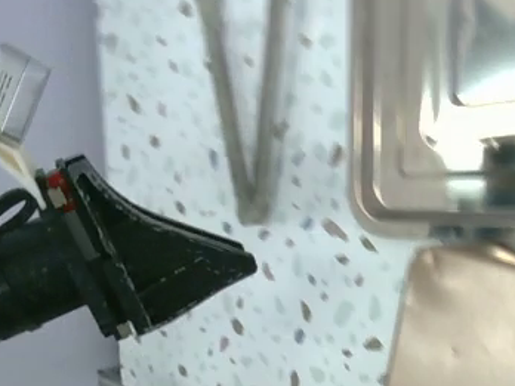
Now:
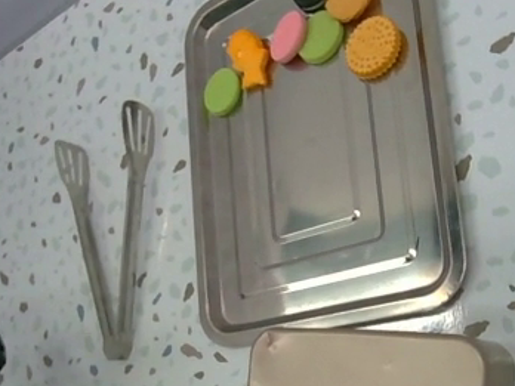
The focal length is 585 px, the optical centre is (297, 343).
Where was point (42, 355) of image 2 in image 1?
[174, 200]
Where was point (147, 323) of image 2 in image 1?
[286, 185]
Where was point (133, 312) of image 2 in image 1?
[271, 170]
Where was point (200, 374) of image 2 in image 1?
[343, 259]
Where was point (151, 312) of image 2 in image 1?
[291, 173]
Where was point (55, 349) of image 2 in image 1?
[188, 197]
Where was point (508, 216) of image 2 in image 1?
out of view
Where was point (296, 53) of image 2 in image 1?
out of view
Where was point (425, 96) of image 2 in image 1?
out of view
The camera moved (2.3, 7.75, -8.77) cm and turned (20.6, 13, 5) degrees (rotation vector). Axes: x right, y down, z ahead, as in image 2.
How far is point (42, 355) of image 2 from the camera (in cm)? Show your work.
Same point in image 1: (174, 200)
Lens distortion: small
Corrected for the turn = (174, 200) rotated by (-20.6, -13, -5) degrees = (25, 429)
Parallax in y = 429 - 355 = 74 px
Pixels from centre = 429 - 343 = 86 px
Depth = (focal length × move down - pixels from centre × move ahead) / parallax = (585 × 7.75 - 86 × (-8.77)) / 74 = (4533.75 - (-754.22)) / 74 = 5287.97 / 74 = 71.5 cm
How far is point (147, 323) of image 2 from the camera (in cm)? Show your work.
Same point in image 1: (286, 185)
Lens distortion: small
Corrected for the turn = (286, 185) rotated by (-20.6, -13, -5) degrees = (147, 406)
Parallax in y = 406 - 323 = 83 px
Pixels from centre = 406 - 343 = 63 px
Depth = (focal length × move down - pixels from centre × move ahead) / parallax = (585 × 7.75 - 63 × (-8.77)) / 83 = (4533.75 - (-552.51)) / 83 = 5086.26 / 83 = 61.3 cm
